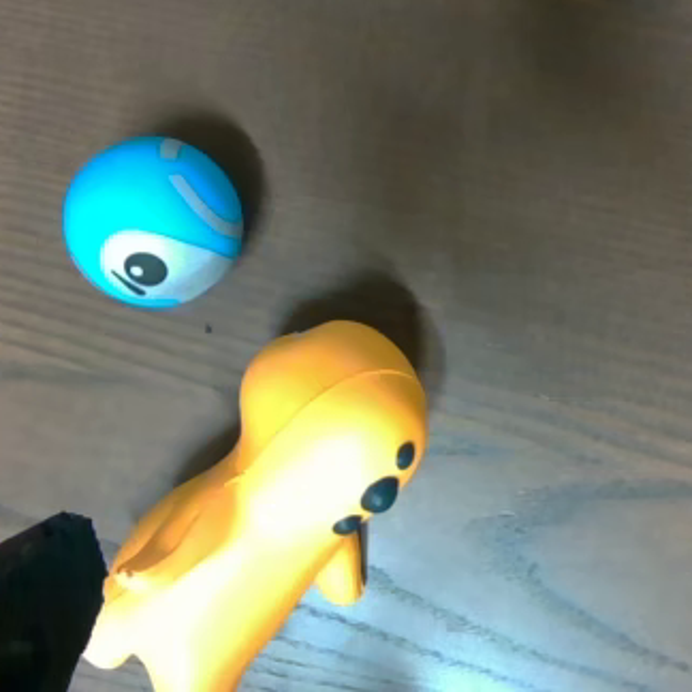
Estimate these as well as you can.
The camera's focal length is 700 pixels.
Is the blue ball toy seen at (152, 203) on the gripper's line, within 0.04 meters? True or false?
false
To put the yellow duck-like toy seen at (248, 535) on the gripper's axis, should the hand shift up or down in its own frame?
Shift down.
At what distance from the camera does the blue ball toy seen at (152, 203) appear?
Around 0.218 meters.
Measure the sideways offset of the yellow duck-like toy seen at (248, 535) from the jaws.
Should be 0.051 meters to the left.
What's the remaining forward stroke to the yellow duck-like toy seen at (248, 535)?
It's 0.087 meters.
